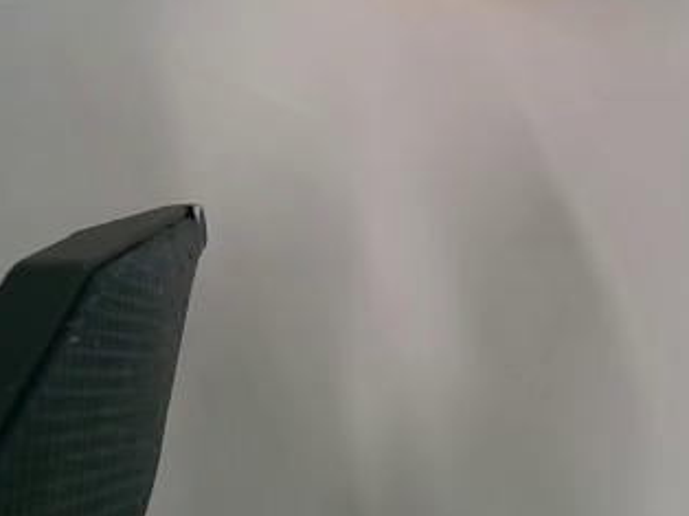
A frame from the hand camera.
[request] What's the z-distance of the point at <472, 449> from the camera? Answer in a sentence.
[reply] From where the picture was taken, the point at <472, 449> is about 0.135 meters away.
[request] What's the distance to the point at <622, 367> from the camera position? Answer in a sentence.
[reply] Looking through the camera, the point at <622, 367> is about 0.143 meters away.
[request] Which object, the point at <538, 220> or the point at <137, 277>, has more distance to the camera? Answer in a sentence.
[reply] Between the point at <538, 220> and the point at <137, 277>, the one lying at greater depth is the point at <538, 220>.
